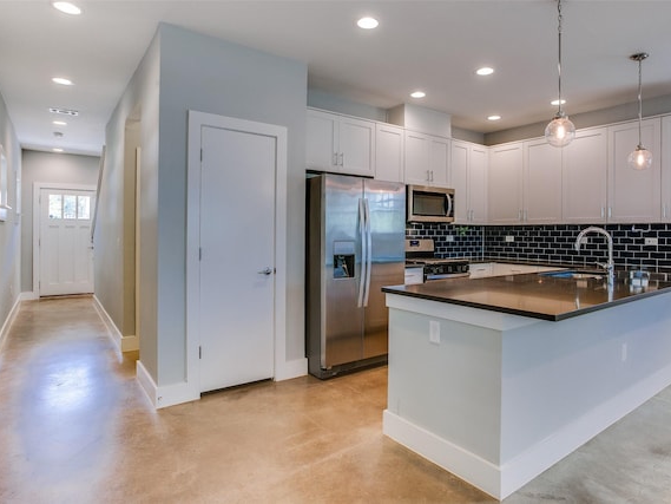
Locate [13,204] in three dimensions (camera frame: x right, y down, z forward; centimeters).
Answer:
(-457, -67, 591)

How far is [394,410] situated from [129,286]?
311cm

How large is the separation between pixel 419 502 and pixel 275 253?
7.03 feet

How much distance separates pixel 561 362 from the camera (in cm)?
229

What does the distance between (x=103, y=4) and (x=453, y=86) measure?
3.05m

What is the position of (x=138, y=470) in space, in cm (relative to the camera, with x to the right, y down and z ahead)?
(-103, 114, 218)

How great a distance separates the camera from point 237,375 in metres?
3.35

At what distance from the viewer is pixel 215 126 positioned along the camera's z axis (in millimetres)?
3169

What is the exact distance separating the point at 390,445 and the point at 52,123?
6081 mm

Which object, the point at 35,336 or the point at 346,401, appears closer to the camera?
the point at 346,401

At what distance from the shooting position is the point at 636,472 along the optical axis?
218cm

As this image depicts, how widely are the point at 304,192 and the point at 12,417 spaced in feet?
8.68

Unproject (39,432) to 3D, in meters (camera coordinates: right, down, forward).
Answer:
(-1.83, 1.11, 2.57)

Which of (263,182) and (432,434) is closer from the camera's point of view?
(432,434)

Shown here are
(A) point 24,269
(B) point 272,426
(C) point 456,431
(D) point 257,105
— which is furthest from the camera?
(A) point 24,269

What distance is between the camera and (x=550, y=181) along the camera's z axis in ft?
16.6

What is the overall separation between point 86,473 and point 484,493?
6.50 ft

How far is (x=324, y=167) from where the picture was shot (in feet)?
13.5

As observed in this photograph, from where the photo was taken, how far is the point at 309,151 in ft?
13.1

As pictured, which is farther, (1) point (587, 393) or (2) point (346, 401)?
(2) point (346, 401)

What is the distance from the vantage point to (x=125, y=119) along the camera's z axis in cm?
418

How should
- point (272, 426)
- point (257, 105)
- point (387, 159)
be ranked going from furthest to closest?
point (387, 159) > point (257, 105) > point (272, 426)

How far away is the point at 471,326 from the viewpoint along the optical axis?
6.84 ft
